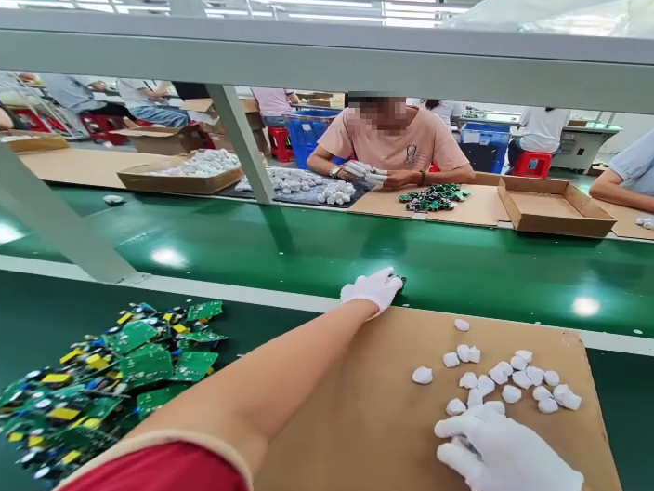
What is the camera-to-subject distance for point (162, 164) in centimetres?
131.1

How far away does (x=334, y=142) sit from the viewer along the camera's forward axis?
3.947 feet

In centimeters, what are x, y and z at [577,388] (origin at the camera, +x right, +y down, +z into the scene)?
(31.0, 24.8, 27.9)

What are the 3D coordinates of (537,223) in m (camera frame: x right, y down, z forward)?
(0.511, -0.079, 0.606)

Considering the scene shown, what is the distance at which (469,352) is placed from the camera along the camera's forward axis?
34.7 centimetres

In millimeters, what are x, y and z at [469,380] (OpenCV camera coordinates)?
(171, 228, 323)

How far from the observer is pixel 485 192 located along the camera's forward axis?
0.933 meters

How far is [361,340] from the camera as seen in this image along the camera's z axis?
43.6cm

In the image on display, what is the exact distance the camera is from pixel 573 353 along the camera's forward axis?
32.0 centimetres

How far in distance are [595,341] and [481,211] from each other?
22.09 inches

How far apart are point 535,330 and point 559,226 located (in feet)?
1.361

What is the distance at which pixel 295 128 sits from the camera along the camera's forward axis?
3569 mm

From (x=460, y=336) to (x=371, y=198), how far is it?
0.675 metres

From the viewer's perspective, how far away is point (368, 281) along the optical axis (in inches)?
20.74

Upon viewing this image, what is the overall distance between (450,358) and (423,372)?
4.4 centimetres

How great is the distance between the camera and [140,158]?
145.7cm
